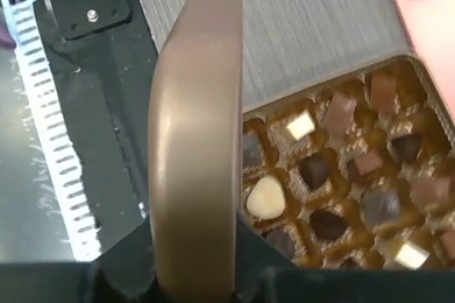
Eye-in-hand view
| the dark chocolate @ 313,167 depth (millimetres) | 384 |
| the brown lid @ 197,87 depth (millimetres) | 65 |
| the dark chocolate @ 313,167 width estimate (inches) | 1 |
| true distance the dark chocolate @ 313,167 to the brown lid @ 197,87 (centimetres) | 33 |
